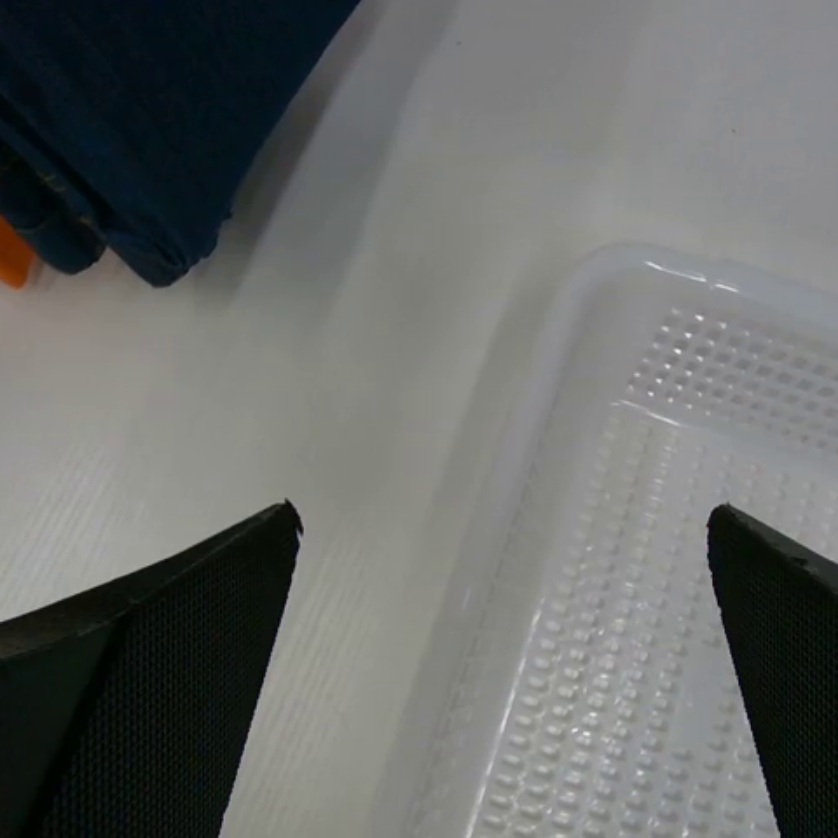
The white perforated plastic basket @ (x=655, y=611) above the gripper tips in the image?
No.
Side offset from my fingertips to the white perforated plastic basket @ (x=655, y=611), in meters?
0.077 meters to the right.
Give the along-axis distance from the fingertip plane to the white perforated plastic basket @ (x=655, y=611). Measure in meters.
0.073 meters.
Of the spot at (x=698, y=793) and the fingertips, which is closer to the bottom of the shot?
The spot at (x=698, y=793).
